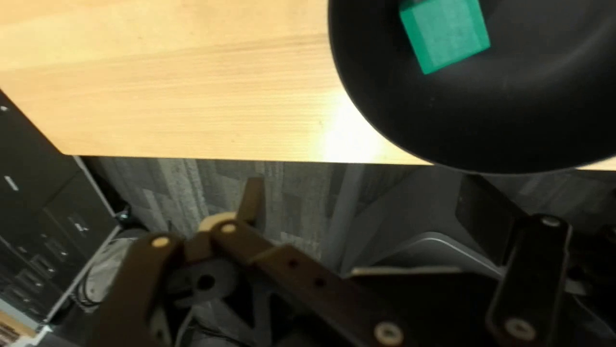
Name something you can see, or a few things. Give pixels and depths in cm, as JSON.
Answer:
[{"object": "wooden tabletop", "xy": [192, 106], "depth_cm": 34.0}, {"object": "green block", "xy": [447, 35], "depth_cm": 19.4}, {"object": "floor", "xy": [168, 193], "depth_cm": 228.0}, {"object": "black bowl", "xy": [505, 130], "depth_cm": 21.9}]

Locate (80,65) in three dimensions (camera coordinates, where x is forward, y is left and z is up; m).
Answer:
(0.345, 0.224, 0.107)

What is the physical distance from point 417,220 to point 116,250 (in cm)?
226.9

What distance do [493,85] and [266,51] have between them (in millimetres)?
162

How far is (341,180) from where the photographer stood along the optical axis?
5.539ft

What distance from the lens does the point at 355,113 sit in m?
0.289

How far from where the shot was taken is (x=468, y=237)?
113.1 centimetres

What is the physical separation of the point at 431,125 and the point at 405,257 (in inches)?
39.64

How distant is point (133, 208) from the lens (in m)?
2.617

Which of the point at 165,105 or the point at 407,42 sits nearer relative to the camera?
the point at 407,42

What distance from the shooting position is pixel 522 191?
1448mm

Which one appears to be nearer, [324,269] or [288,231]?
[324,269]

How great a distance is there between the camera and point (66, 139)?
451mm

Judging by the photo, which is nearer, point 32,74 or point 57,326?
point 32,74

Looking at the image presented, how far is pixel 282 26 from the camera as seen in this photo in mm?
254

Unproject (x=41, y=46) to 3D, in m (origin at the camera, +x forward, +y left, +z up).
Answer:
(0.344, 0.260, 0.125)

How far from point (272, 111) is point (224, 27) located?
0.259ft

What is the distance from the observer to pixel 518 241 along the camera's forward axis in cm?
9.9
